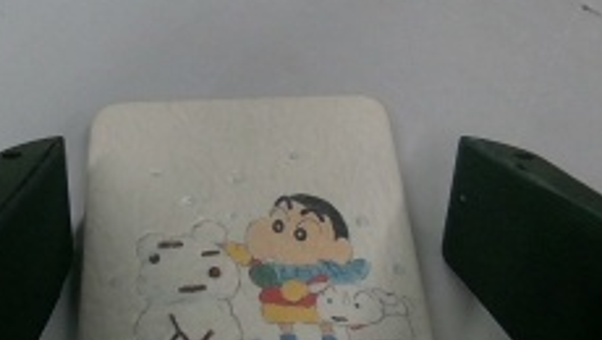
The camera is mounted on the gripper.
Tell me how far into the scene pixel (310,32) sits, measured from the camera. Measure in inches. 5 in, roughly.
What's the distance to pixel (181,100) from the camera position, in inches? Pixel (181,100) sits about 4 in away.
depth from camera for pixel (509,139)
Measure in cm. Roughly 11 cm.
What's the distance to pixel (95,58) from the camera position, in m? Maybe 0.11 m.
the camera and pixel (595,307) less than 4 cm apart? no
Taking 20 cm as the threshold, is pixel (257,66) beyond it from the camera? no
